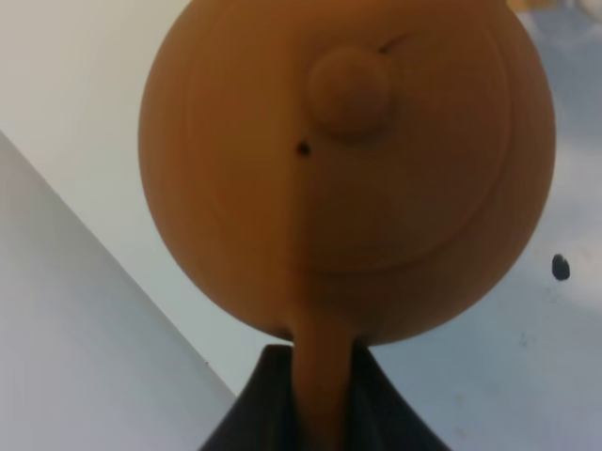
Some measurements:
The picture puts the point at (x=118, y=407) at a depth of 13.6 inches.
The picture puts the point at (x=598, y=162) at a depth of 6.6 inches.
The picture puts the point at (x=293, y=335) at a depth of 3.8 inches.
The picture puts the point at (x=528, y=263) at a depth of 7.6 inches.
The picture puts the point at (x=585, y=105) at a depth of 6.3 inches.
